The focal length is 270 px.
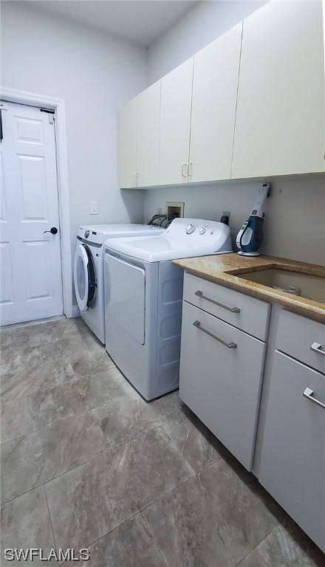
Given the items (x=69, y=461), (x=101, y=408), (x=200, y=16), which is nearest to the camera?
(x=69, y=461)

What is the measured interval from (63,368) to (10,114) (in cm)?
220

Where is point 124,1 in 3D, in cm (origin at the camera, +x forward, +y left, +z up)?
(208, 29, 215)

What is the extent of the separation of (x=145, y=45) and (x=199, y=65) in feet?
5.13

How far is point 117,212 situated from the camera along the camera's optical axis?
118 inches

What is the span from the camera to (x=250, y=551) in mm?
1004

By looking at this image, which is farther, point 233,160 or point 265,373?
point 233,160

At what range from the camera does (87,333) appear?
2.63 metres

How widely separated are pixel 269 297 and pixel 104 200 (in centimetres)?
234

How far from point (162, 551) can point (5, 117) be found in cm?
307

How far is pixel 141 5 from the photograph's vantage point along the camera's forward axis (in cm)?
212

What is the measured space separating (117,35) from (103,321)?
8.69 ft

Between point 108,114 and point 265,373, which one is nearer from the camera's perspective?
point 265,373

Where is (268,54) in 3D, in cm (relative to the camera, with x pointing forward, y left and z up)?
(125, -48, 105)

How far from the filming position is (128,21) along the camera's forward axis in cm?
233

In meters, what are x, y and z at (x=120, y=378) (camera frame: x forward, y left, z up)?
(1.98, 0.31, -0.69)

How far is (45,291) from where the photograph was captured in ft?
9.36

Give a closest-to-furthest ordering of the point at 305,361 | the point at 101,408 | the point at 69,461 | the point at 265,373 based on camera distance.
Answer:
1. the point at 305,361
2. the point at 265,373
3. the point at 69,461
4. the point at 101,408

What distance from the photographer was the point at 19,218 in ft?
8.42

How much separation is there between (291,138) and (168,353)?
1298 mm

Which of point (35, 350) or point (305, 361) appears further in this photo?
point (35, 350)

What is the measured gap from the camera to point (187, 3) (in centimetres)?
208

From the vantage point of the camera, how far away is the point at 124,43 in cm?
263
